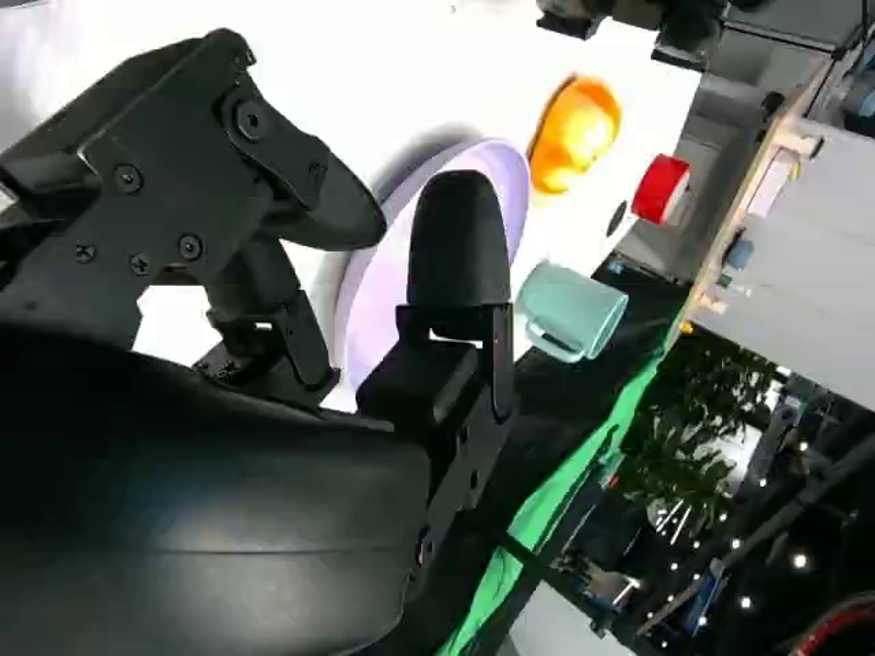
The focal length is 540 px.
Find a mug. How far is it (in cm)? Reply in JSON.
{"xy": [569, 313], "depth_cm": 55.4}
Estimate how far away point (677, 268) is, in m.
2.140
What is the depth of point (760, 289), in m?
2.258
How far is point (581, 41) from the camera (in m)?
0.397
